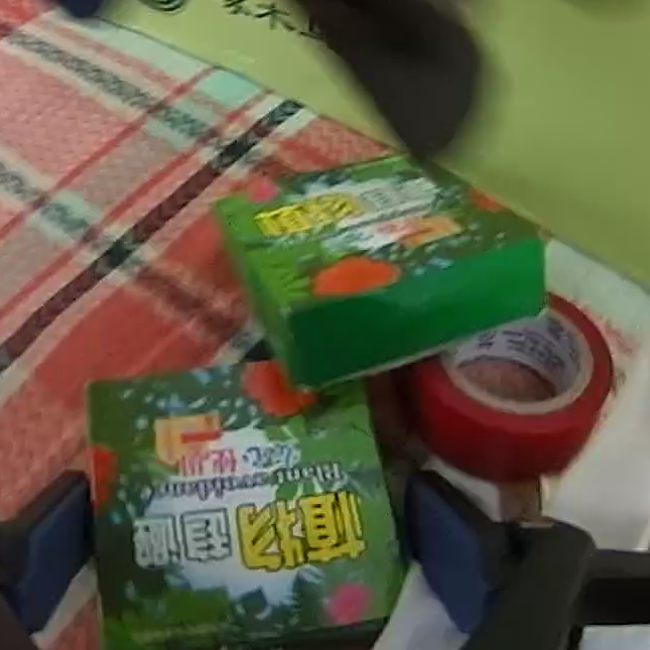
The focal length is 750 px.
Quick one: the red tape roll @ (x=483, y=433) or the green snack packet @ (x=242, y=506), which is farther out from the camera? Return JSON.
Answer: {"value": "red tape roll"}
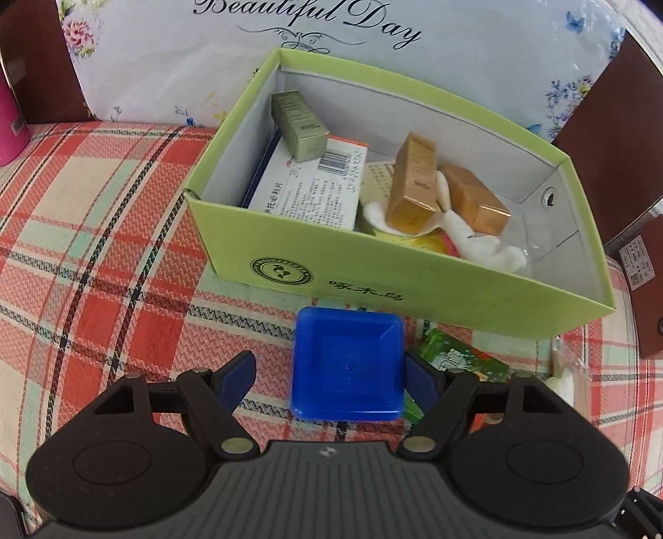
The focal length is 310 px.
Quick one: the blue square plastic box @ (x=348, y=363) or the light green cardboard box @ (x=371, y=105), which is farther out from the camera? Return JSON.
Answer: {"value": "light green cardboard box"}
